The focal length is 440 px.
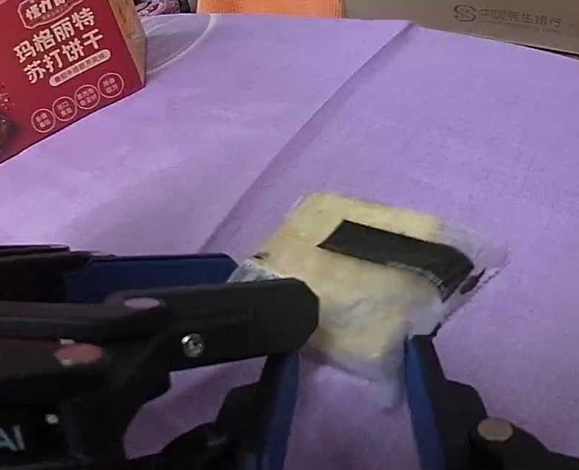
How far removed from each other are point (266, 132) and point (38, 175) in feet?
0.53

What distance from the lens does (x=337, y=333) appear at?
0.418 ft

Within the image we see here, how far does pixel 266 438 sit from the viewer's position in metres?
0.08

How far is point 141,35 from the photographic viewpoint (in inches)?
13.72

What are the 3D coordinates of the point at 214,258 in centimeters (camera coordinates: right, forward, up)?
(-2.7, 15.6, -0.8)

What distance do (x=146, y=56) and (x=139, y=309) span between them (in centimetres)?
31.6

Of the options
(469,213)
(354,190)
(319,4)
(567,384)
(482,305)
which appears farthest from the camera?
(319,4)

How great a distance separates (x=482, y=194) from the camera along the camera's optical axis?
0.521ft

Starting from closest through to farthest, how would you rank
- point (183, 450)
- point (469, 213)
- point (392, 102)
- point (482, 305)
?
point (183, 450)
point (482, 305)
point (469, 213)
point (392, 102)

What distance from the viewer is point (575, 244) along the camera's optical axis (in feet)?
0.44

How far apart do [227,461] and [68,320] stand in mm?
39

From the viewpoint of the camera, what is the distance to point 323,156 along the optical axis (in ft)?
0.64

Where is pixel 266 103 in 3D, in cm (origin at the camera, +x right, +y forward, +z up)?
(-1.4, 23.6, 7.2)

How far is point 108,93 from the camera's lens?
0.29 m

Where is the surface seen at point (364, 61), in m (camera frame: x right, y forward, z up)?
(0.042, 0.243, 0.103)

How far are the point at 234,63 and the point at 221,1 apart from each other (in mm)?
648

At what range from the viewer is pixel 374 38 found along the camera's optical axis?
260mm

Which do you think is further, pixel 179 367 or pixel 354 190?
pixel 354 190

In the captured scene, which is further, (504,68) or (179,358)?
(504,68)

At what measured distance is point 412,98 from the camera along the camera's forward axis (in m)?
0.21

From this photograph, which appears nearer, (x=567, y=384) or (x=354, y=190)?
(x=567, y=384)

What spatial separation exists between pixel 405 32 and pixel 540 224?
6.87 inches

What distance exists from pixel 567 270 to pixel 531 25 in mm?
518
